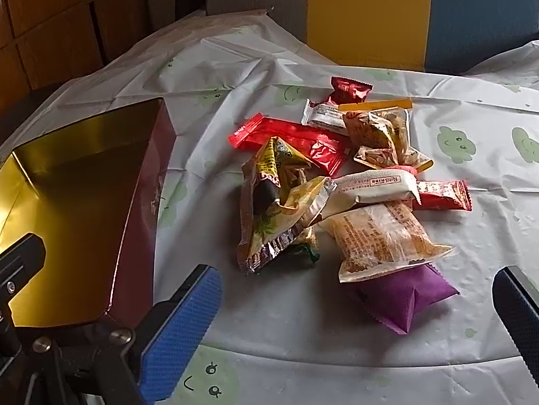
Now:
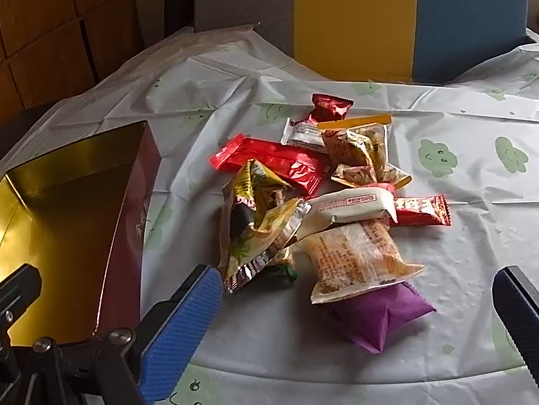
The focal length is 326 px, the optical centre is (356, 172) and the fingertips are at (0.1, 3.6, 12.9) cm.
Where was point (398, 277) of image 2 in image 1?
[426, 257]
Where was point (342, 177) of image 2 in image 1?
[364, 159]
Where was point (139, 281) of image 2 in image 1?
[152, 260]
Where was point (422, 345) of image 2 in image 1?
[445, 328]
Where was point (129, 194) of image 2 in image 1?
[144, 171]
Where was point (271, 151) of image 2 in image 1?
[291, 131]
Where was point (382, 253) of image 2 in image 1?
[410, 233]
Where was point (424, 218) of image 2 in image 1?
[446, 202]
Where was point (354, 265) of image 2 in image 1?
[382, 245]
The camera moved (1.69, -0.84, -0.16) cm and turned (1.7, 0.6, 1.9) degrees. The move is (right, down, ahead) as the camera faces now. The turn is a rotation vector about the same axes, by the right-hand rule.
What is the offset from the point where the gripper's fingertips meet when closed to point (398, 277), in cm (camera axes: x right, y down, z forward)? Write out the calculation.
In image 1: (426, 257)
Lens distortion: small
With the camera's turn undone = (426, 257) rotated by (-1.7, -0.6, -1.9) degrees = (426, 265)
Parallax in x = 426 − 398 = 28 px
Pixels from centre = 426 − 356 = 70 px
Depth = (focal length × move right − pixels from centre × move ahead) / parallax = (326 × 1.69 − 70 × (-0.16)) / 28 = (550.94 − (-11.2)) / 28 = 562.14 / 28 = 20.1 cm
Right of the camera ≈ 2.7 cm
Down from the camera ≈ 6.8 cm
Offset = (right, down, depth) − fingertips = (2.7, 6.8, 20.1) − (0.1, 3.6, 12.9) = (2.6, 3.2, 7.2) cm
Between the fingers? no
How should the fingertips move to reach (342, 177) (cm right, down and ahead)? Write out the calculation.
In image 1: (364, 159)
Lens distortion: small
With the camera's turn undone = (364, 159) rotated by (-1.7, -0.6, -1.9) degrees = (360, 168)
Parallax in x = 360 − 342 = 18 px
Pixels from centre = 360 − 356 = 4 px
Depth = (focal length × move right − pixels from centre × move ahead) / parallax = (326 × 1.69 − 4 × (-0.16)) / 18 = (550.94 − (-0.64)) / 18 = 551.58 / 18 = 30.6 cm
Right of the camera = (x − centre x) × depth / focal length = (342 − 356) × 30.6 / 326 = -1.3 cm
Down from the camera = (y − centre y) × depth / focal length = (177 − 172) × 30.6 / 326 = 0.5 cm
Offset = (right, down, depth) − fingertips = (-1.3, 0.5, 30.6) − (0.1, 3.6, 12.9) = (-1.4, -3.1, 17.7) cm
Between the fingers? no
